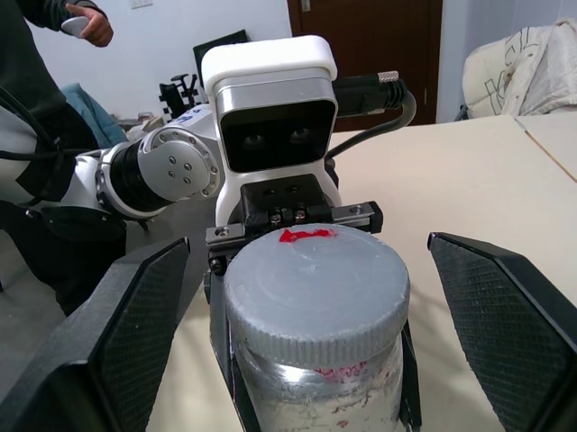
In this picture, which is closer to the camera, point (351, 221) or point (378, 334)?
point (378, 334)

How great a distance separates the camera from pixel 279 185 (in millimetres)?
151

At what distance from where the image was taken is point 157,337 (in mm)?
76

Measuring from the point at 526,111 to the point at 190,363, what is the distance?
108.3 centimetres

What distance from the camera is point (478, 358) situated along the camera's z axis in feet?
0.262

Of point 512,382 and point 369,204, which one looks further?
point 369,204

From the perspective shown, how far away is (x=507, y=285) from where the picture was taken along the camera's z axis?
0.228 feet

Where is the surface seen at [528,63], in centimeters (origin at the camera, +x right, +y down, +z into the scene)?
(68.8, -42.4, 98.1)

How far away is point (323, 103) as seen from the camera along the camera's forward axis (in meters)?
0.114

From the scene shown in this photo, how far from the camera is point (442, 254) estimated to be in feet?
0.316

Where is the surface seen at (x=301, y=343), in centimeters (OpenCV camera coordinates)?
(0.4, 2.6, 7.2)

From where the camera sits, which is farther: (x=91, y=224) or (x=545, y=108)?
(x=545, y=108)

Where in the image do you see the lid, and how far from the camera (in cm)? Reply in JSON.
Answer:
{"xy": [315, 289], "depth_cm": 8.3}

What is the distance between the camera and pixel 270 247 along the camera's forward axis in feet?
0.325

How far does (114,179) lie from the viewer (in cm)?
27.9

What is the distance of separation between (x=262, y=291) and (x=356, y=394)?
1.23 inches

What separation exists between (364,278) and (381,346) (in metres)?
0.016

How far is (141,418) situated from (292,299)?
1.50 inches
